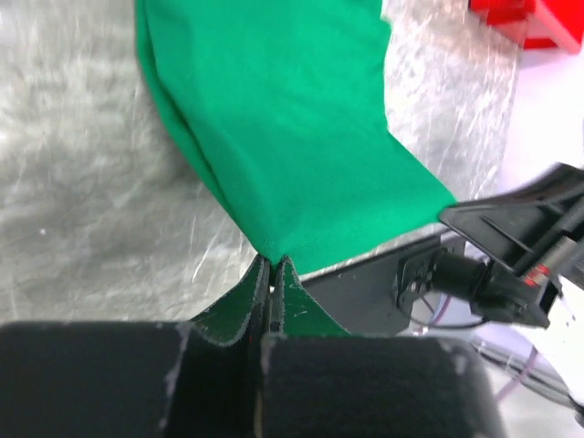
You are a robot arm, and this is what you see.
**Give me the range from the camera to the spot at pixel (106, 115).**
~193 mm

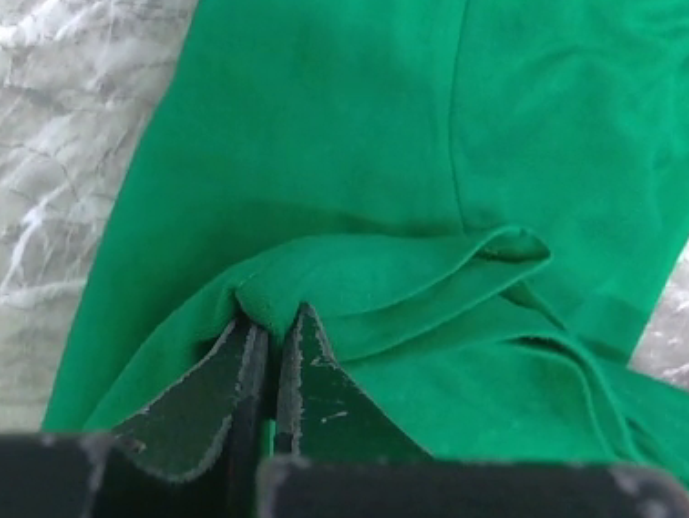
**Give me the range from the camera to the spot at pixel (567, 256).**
~250 mm

